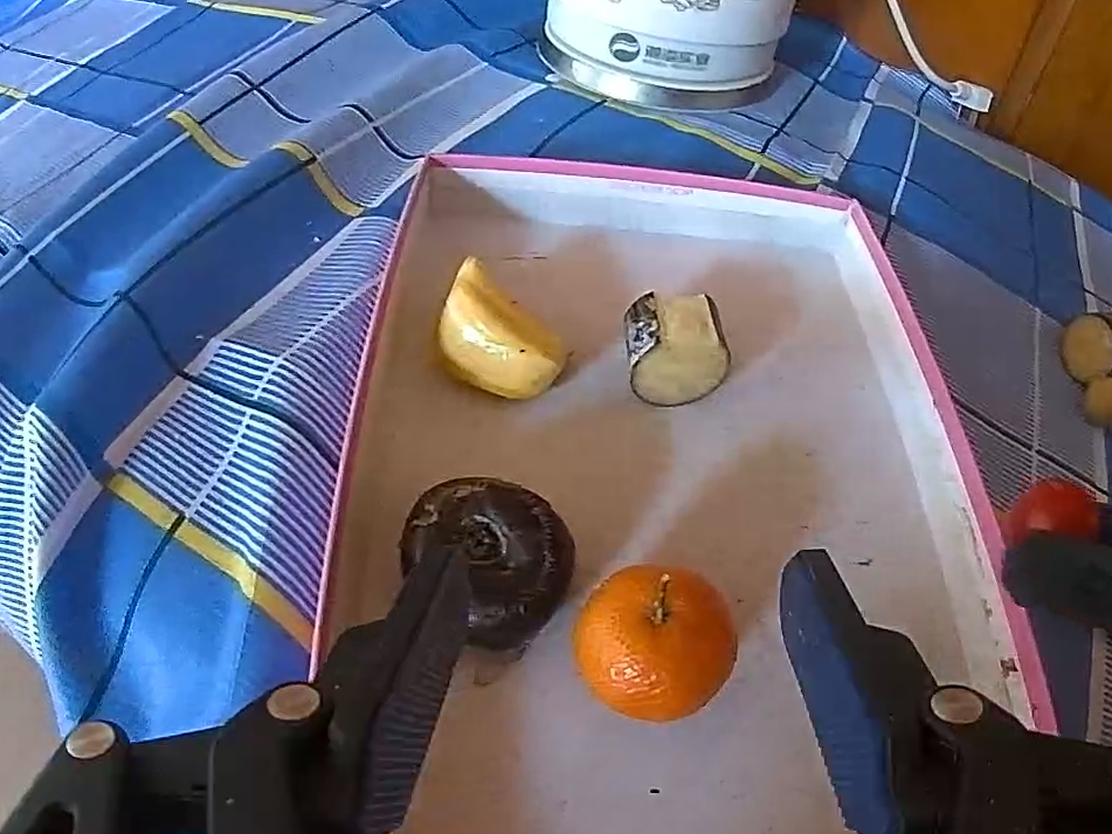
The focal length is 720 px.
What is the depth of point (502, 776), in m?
0.157
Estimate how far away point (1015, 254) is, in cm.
36.5
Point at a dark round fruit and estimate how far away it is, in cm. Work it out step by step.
Position in the image: (519, 548)
Edges: (428, 490), (551, 615)
Size in pixels = √((551 − 428)² + (615 − 490)²) = 175 px
Physical size ≈ 4.5 cm
Distance from the camera = focal length × physical size ÷ size in pixels = 720 × 4.5 ÷ 175 = 18.5 cm
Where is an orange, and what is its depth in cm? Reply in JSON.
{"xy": [656, 638], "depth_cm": 15.4}
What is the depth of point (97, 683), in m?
0.159
